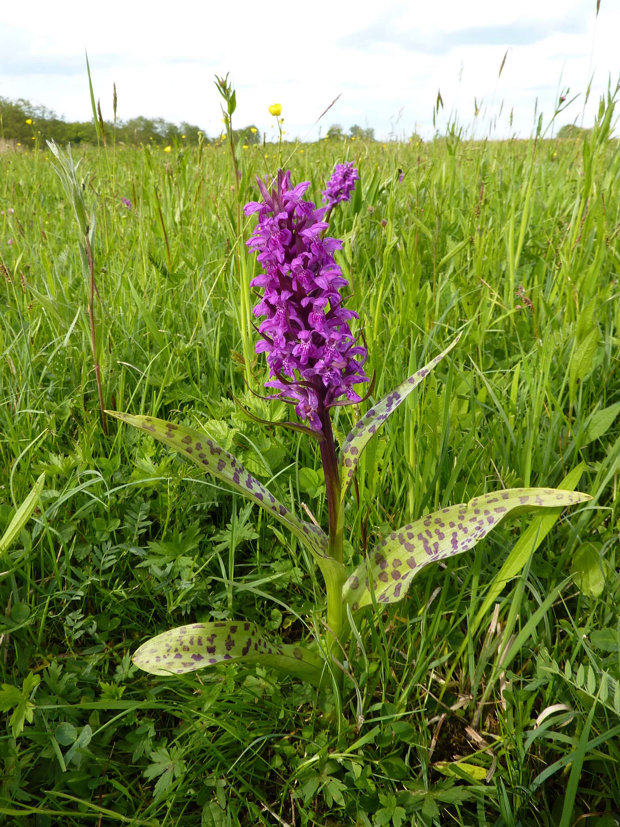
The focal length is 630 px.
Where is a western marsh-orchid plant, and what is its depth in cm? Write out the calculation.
Pixel: (313, 393)
Opposite edges: (308, 183), (325, 683)
Apparent size = √((325 − 308)² + (683 − 183)²) = 500 px
Actual size ≈ 17.8 cm
Distance from the camera = focal length × actual size ÷ apparent size = 630 × 17.8 ÷ 500 = 22.4 cm
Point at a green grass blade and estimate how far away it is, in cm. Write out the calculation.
Pixel: (525, 546)
Opposite edges: (470, 628), (583, 464)
Apparent size = √((583 − 470)² + (628 − 464)²) = 199 px
Actual size ≈ 7.2 cm
Distance from the camera = focal length × actual size ÷ apparent size = 630 × 7.2 ÷ 199 = 22.8 cm
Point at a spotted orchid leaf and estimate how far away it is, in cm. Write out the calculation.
Pixel: (439, 540)
Opposite edges: (342, 592), (580, 493)
Apparent size = √((580 − 342)² + (592 − 493)²) = 258 px
Actual size ≈ 9.2 cm
Distance from the camera = focal length × actual size ÷ apparent size = 630 × 9.2 ÷ 258 = 22.5 cm
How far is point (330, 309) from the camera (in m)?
0.229
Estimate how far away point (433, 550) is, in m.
0.223
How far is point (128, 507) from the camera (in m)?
0.298
